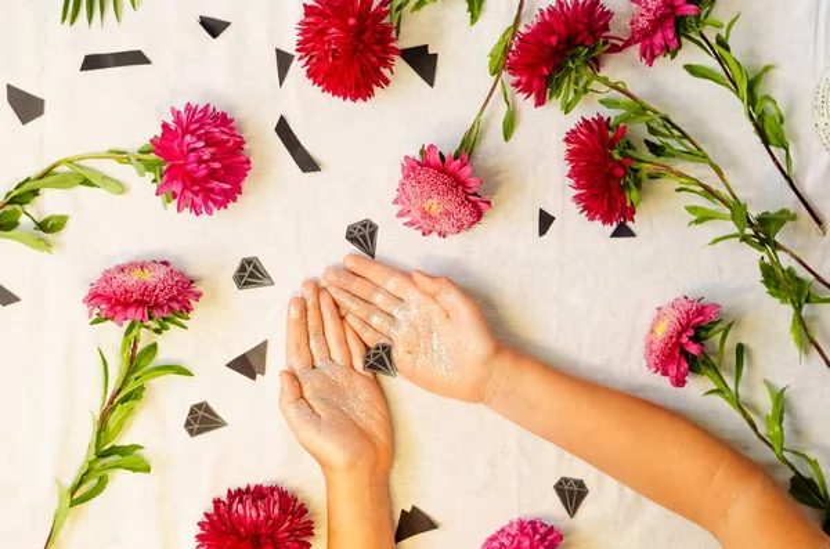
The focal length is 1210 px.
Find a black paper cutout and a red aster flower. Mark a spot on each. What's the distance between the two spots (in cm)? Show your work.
Black paper cutout: pixel (114, 60), depth ~ 96.8 cm
Red aster flower: pixel (601, 172), depth ~ 93.9 cm
Difference in the image plane ~ 39.4 cm
Depth difference = 96.8 - 93.9 = 2.9 cm
Total distance = sqrt(difference in the image plane**2 + depth difference**2) = sqrt(39.4**2 + 2.9**2) = 39.5 cm
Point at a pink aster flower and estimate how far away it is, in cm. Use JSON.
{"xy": [141, 292], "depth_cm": 92.4}
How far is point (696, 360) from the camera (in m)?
0.970
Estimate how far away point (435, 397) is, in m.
0.978
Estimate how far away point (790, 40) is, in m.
0.994
